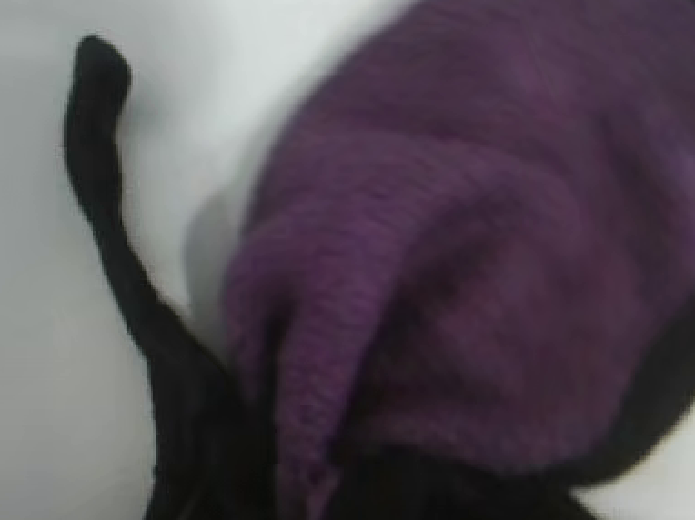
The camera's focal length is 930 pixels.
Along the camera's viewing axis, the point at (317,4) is 14.2 centimetres out.
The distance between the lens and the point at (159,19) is 14.3 centimetres.
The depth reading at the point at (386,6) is 14.1 centimetres.
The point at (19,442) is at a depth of 13.5 centimetres.
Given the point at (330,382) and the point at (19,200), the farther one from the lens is the point at (19,200).
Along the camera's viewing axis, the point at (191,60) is 14.2 centimetres out.
